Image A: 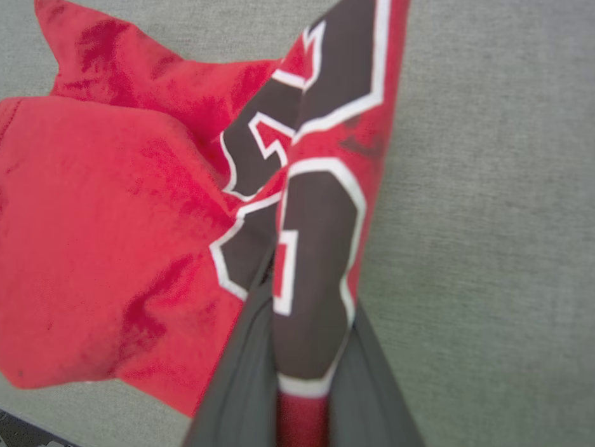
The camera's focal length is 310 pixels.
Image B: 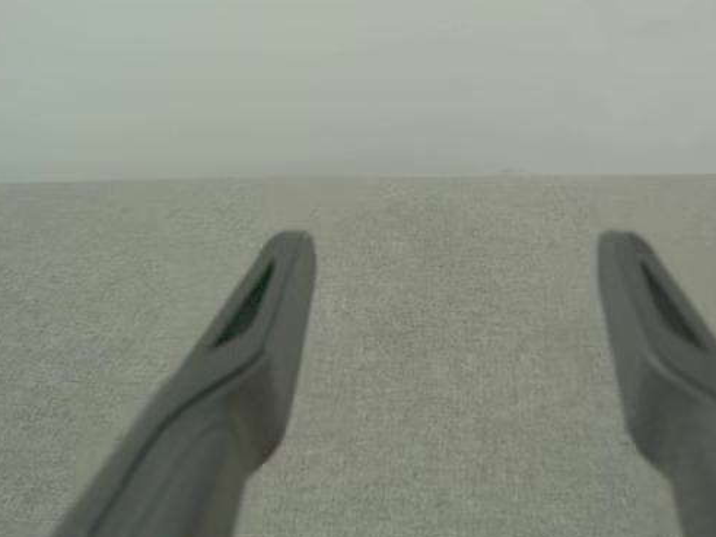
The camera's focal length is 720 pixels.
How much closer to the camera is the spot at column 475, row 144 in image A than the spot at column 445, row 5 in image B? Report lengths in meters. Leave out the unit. 0.494
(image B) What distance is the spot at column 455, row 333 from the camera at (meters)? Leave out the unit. 0.365
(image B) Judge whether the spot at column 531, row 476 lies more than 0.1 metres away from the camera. Yes
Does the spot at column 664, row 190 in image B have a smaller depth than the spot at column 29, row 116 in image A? No
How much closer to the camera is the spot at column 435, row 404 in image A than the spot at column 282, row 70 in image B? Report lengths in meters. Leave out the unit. 0.565
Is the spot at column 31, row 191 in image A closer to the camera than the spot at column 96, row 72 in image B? Yes
